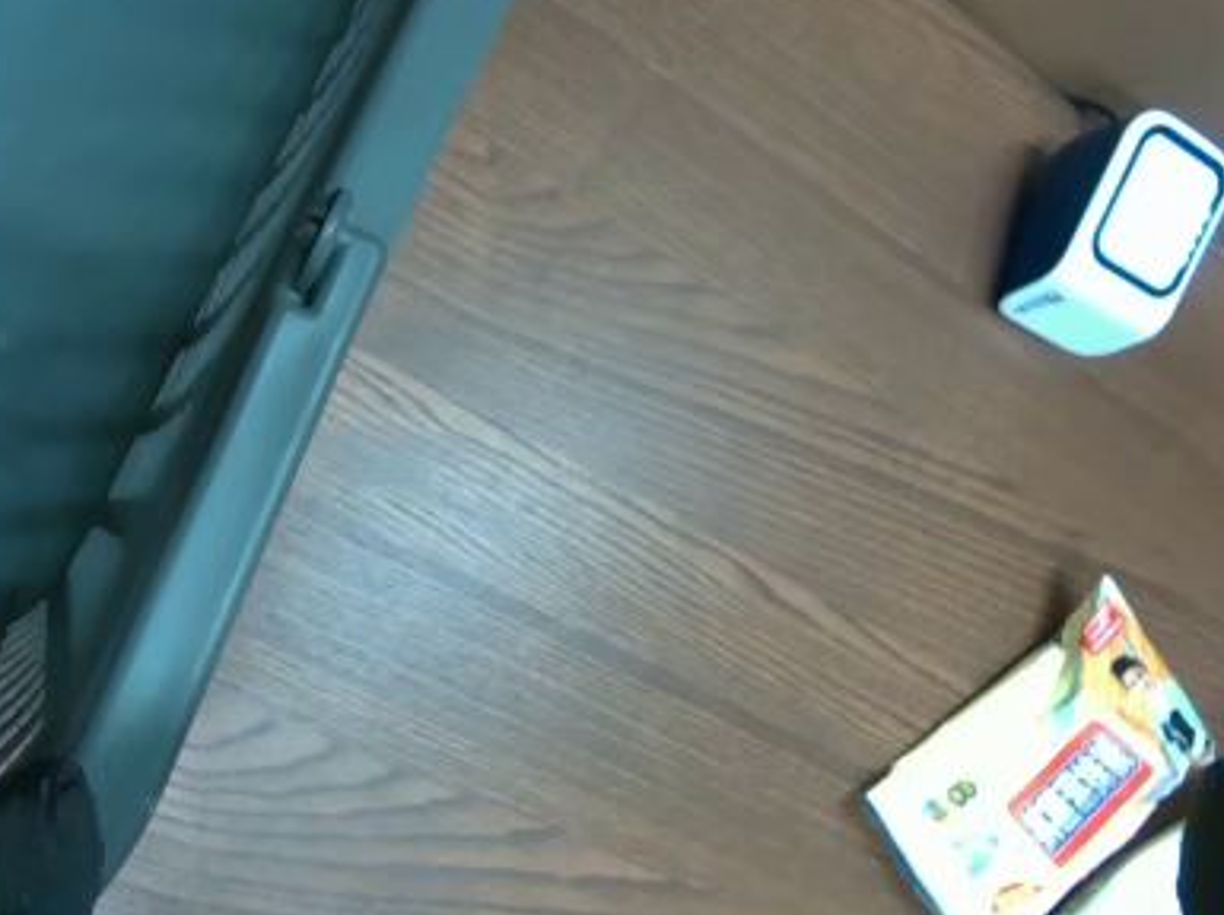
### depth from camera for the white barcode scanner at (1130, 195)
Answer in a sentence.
The distance from the camera to the white barcode scanner at (1130, 195) is 0.575 metres.

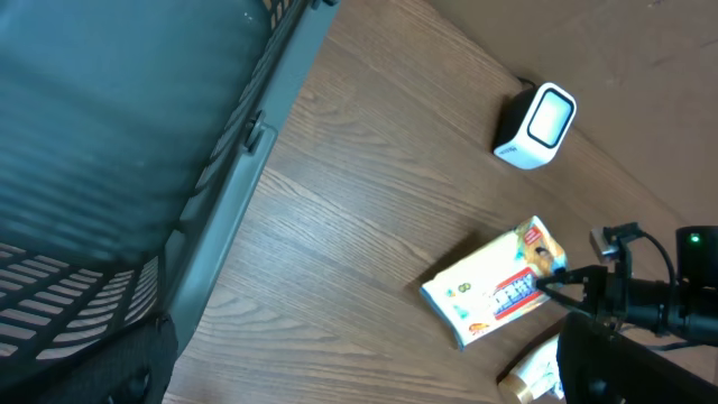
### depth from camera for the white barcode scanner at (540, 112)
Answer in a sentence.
The distance from the camera to the white barcode scanner at (540, 112) is 0.575 metres.

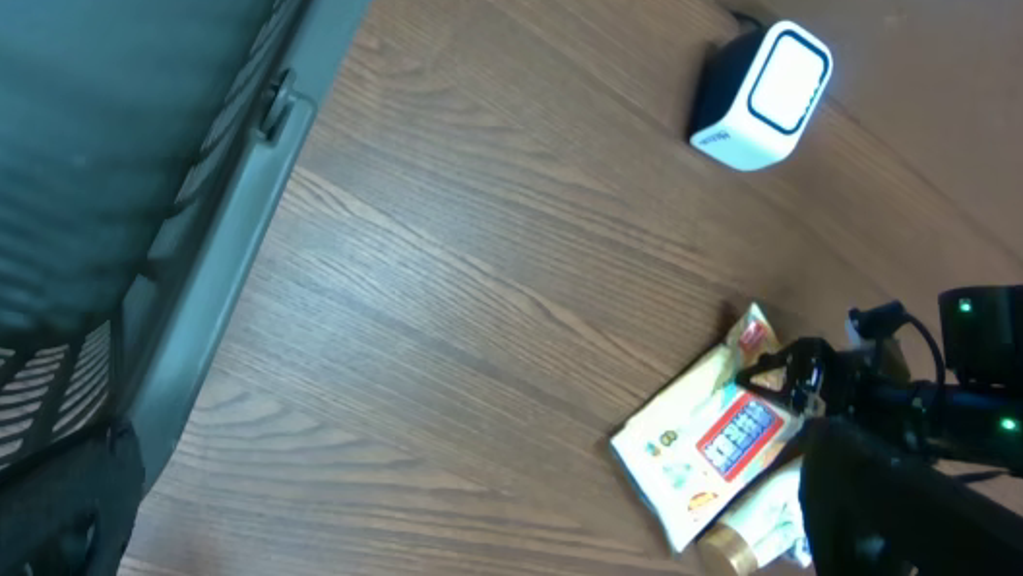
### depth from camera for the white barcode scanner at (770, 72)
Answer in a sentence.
The distance from the camera to the white barcode scanner at (770, 72) is 0.575 metres.

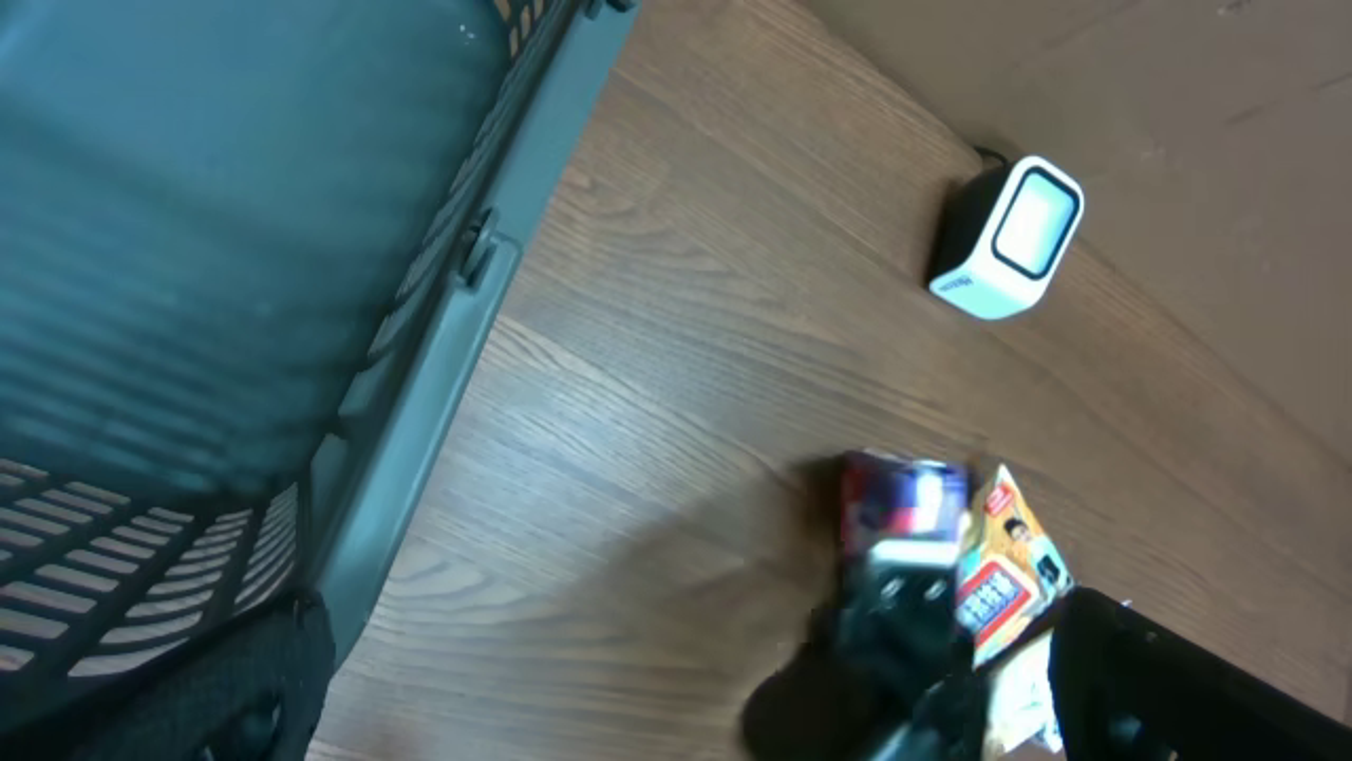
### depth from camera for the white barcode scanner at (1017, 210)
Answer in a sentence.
The distance from the camera to the white barcode scanner at (1017, 210) is 0.574 metres.

